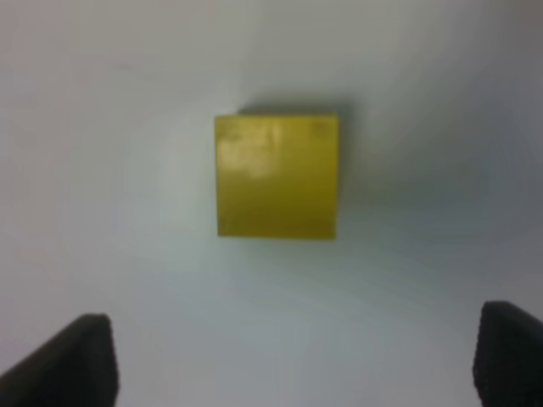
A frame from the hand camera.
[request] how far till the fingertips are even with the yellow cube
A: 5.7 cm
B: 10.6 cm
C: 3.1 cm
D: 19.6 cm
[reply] A: 5.7 cm
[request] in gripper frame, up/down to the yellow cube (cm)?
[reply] Up 1.8 cm
